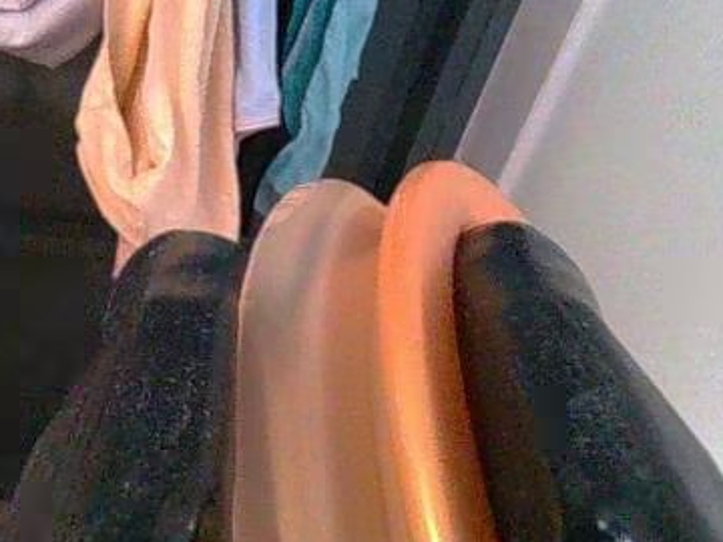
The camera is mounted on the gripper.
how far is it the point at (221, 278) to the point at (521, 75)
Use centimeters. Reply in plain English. The distance separating the point at (221, 278) and the point at (521, 75) is roughly 76.8 cm.
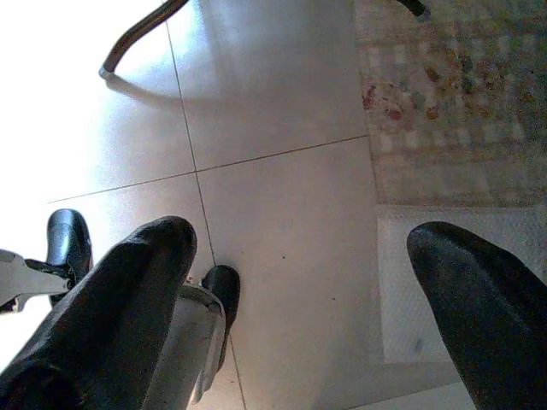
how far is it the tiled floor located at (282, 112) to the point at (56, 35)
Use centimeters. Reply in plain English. The distance separating the tiled floor located at (282, 112) and the point at (56, 35) is roughly 44.5 cm.
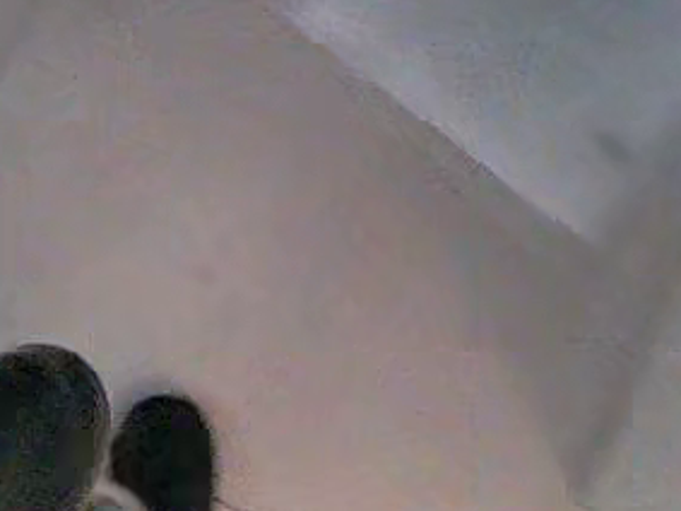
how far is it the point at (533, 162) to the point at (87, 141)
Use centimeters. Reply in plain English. The distance separating the point at (533, 162) and the point at (87, 141) is roughly 31.1 cm.
